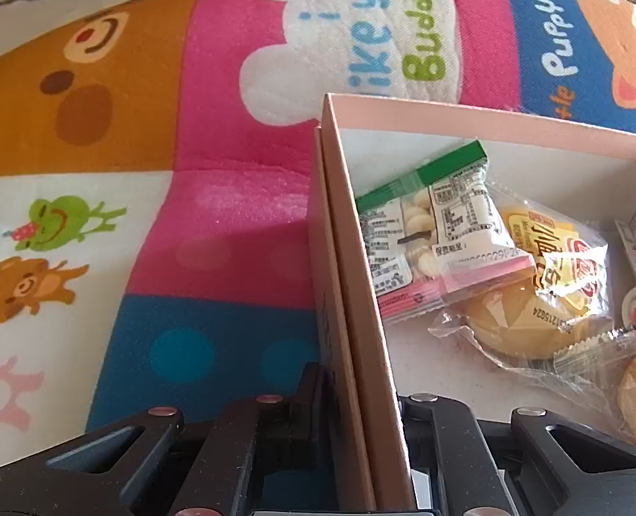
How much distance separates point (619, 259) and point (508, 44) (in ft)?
0.480

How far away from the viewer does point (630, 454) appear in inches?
2.65

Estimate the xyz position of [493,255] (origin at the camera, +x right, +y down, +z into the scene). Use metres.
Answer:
(0.061, -0.001, 0.165)

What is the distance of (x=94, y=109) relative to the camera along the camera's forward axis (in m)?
0.255

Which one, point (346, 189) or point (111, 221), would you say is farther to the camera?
point (111, 221)

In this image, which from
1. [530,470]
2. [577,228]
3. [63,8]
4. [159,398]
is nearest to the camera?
[530,470]

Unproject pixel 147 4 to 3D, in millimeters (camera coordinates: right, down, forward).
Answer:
(-114, -167, 280)

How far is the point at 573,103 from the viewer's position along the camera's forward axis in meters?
0.267

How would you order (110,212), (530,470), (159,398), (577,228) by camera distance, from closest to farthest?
(530,470) < (159,398) < (577,228) < (110,212)

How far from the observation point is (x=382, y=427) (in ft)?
0.297

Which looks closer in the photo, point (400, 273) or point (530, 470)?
point (530, 470)

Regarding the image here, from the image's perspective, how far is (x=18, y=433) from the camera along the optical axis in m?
0.140

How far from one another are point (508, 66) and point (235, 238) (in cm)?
19.1

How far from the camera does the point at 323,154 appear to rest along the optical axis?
0.543ft

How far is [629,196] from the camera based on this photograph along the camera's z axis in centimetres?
23.2

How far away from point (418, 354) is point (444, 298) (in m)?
0.024

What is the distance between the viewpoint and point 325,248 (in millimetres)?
150

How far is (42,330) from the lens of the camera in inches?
6.90

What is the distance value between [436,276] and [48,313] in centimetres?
15.6

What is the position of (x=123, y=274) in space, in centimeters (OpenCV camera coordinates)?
(-8.4, 0.7, 20.1)

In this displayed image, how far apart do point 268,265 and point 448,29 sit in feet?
0.596

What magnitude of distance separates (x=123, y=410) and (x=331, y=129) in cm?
11.9

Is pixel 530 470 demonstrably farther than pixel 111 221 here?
No
